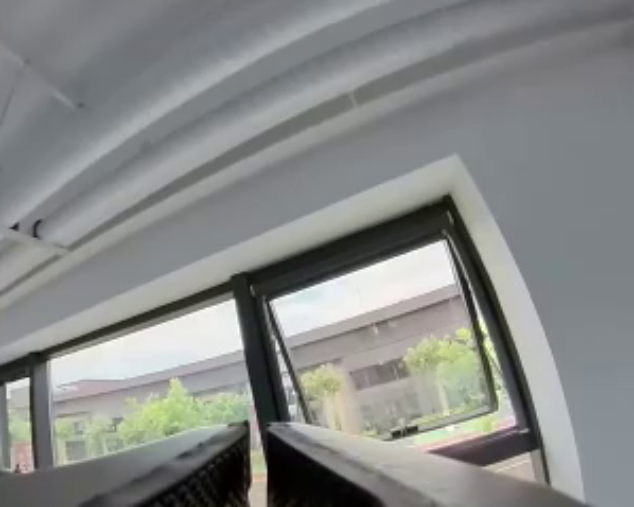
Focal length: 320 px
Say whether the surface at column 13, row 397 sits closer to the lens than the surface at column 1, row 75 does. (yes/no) no
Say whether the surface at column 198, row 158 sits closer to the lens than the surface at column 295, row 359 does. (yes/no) yes
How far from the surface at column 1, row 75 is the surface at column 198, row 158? Estimated: 1.69 meters.
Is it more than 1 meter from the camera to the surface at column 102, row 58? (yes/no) yes
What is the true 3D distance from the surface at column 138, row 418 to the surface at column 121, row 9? Just about 2.28 meters.
